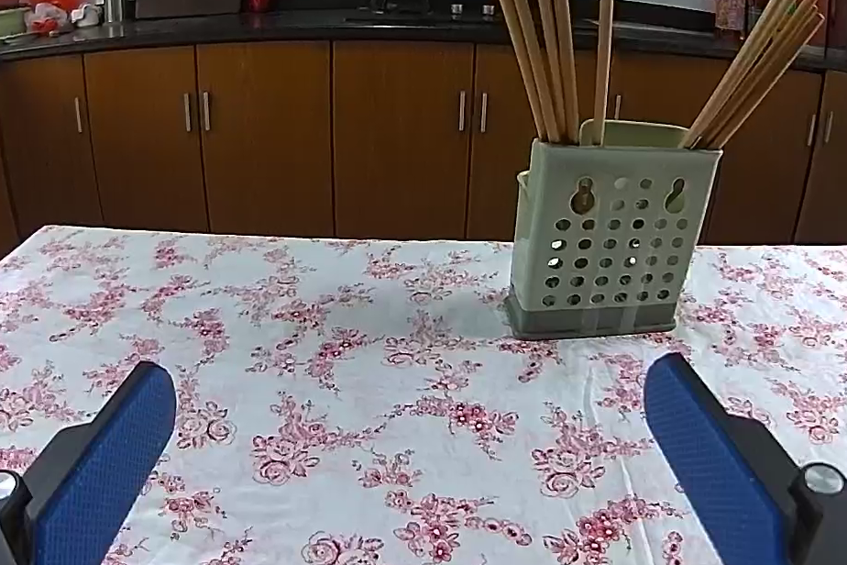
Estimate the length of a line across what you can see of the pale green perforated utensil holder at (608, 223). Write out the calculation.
Physical span ≈ 15.3 cm
Edges: (602, 335), (624, 121)
Span in the image = sqrt((624 - 602)^2 + (335 - 121)^2) = 215 px
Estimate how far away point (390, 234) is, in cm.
162.1
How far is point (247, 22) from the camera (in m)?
1.555
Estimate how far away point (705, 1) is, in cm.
189.9
